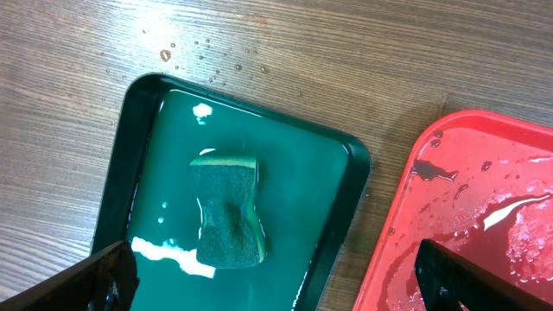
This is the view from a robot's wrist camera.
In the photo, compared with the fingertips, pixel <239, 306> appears lower.
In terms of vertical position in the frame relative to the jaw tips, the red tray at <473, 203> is further up.
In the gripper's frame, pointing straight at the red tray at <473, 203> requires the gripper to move down.
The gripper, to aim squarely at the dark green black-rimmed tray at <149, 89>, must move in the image up.
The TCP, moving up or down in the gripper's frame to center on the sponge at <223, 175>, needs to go 3.6 centimeters down.
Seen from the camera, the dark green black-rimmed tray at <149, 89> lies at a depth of 21.8 centimeters.
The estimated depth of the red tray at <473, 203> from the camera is 24.2 centimeters.
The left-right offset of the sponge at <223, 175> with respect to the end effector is 4.1 centimeters left.
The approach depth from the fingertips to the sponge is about 11.7 centimeters.
